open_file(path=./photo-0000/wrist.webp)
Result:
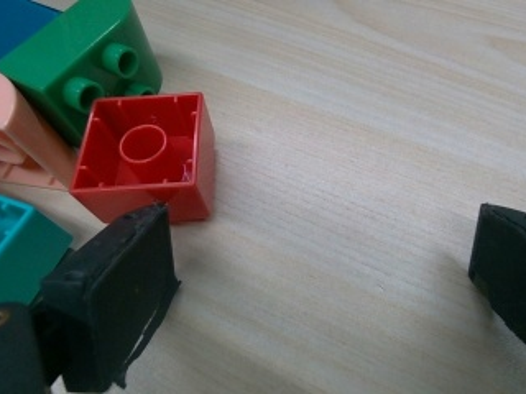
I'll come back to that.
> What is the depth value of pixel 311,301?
4 inches
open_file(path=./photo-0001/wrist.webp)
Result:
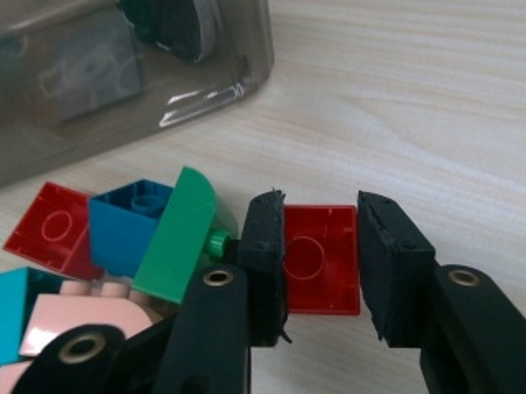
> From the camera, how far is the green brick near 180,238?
5 inches
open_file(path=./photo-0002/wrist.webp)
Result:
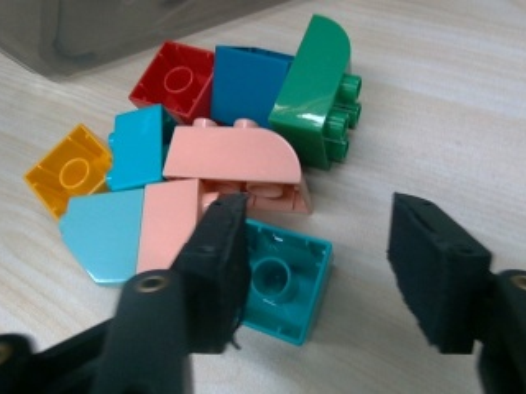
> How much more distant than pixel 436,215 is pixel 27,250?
3 inches
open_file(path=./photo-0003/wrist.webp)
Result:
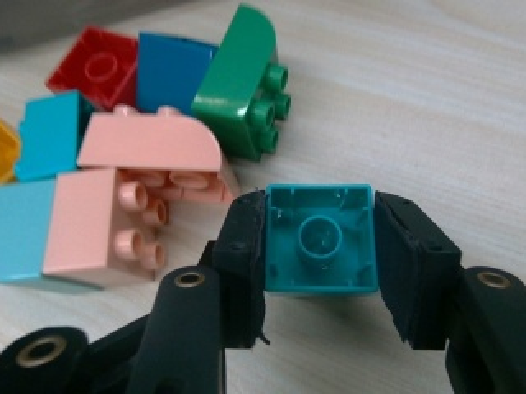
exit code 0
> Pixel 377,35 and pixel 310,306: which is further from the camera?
pixel 377,35
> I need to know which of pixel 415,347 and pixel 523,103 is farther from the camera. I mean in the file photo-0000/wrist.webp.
pixel 523,103
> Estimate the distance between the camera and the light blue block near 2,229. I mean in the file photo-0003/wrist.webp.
4 inches
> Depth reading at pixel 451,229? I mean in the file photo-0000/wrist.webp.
4 inches
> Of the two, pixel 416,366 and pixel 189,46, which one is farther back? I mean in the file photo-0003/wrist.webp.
pixel 189,46
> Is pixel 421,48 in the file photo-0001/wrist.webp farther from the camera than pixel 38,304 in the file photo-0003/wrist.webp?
yes
